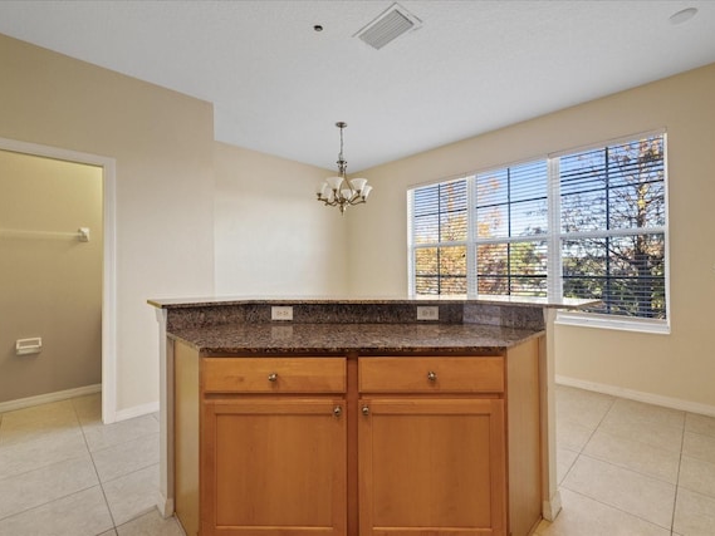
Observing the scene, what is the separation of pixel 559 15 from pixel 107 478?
13.1ft

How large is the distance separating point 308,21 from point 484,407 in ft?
8.33

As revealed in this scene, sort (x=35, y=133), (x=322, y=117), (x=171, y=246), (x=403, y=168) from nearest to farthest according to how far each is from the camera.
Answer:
(x=35, y=133)
(x=171, y=246)
(x=322, y=117)
(x=403, y=168)

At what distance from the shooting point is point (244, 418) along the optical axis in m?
1.34

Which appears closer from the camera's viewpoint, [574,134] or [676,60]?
[676,60]

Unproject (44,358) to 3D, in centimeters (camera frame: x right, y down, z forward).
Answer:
(-292, 84, 326)

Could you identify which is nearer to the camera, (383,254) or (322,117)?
(322,117)

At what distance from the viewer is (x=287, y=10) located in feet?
7.33

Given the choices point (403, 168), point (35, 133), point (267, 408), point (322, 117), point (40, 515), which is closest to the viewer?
point (267, 408)

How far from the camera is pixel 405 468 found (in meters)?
1.34

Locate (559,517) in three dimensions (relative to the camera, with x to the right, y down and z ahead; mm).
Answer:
(969, 1197, 1667)

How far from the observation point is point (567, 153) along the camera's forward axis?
3.57 metres

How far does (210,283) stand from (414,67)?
8.82ft

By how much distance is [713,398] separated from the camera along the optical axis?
9.08ft

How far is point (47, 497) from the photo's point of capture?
1.84m

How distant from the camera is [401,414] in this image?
133cm

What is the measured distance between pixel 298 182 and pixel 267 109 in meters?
1.81

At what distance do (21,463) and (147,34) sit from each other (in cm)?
294

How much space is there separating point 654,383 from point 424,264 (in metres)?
2.79

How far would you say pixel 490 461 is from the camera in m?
1.33

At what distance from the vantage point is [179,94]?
3230 millimetres

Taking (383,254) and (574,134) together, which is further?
(383,254)

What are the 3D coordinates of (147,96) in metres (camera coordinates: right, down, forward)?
(-1.84, -1.51, 3.06)
